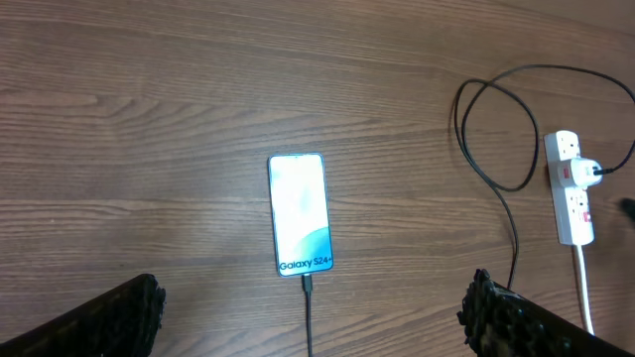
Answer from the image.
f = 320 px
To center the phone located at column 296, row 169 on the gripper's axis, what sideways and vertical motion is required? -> 30 millimeters left; 106 millimeters down.
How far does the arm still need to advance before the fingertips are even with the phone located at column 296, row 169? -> About 324 millimeters.
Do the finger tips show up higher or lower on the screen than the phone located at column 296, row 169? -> Lower.
